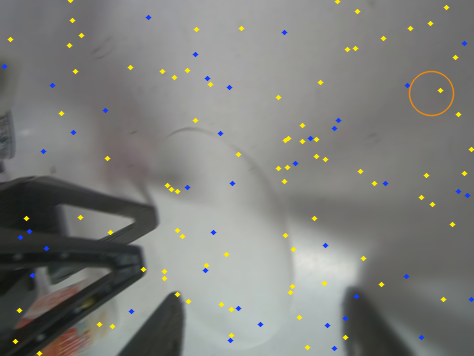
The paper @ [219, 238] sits 4.7 centimetres from the gripper's fingertips.
